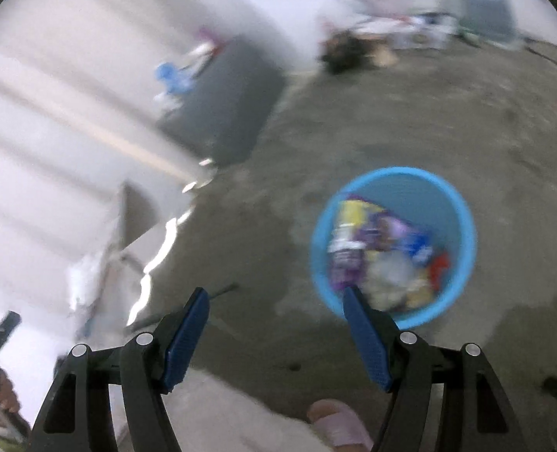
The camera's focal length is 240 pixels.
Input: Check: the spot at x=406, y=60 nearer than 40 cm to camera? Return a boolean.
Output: false
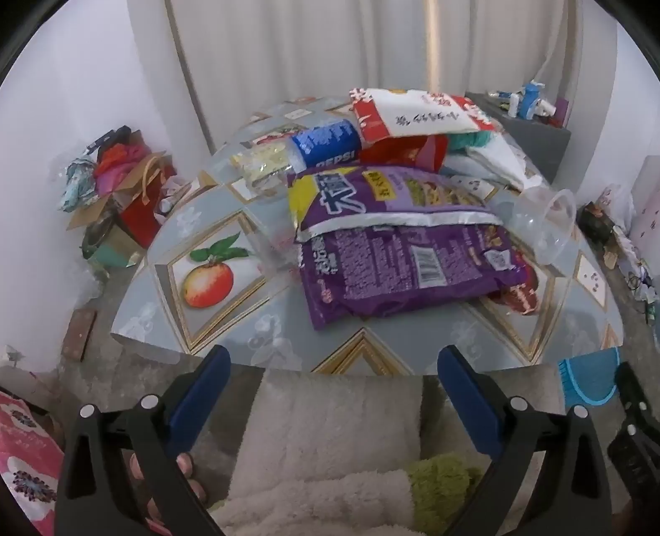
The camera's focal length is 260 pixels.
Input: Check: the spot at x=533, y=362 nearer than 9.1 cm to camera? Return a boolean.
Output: false
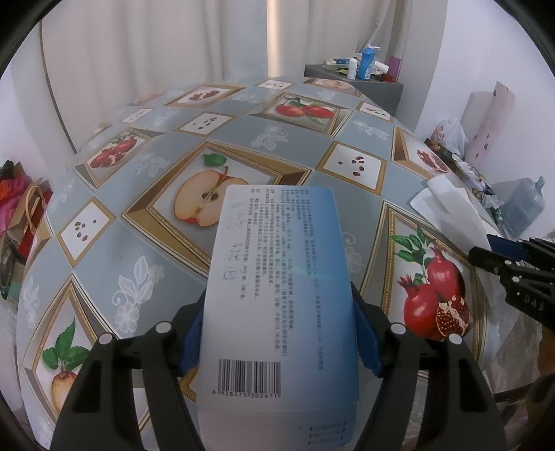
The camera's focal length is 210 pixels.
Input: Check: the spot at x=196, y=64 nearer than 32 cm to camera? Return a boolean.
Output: false
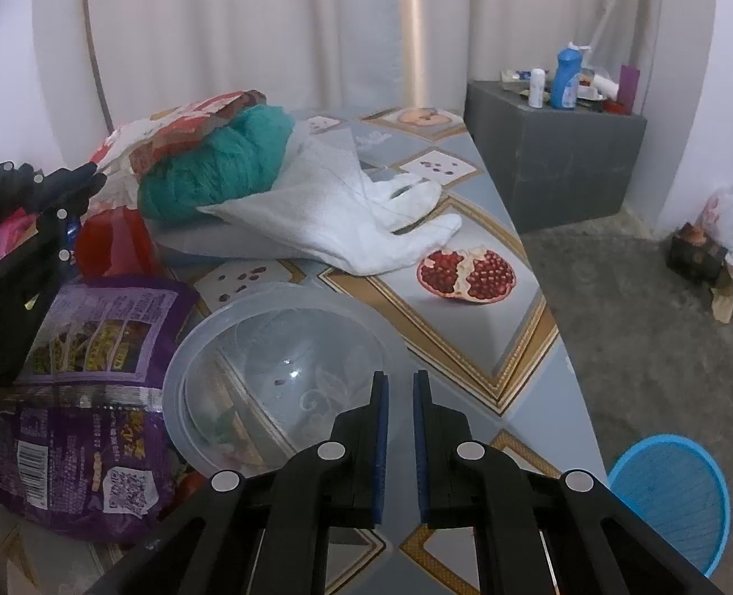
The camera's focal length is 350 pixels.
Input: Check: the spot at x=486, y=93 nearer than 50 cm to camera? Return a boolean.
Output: false
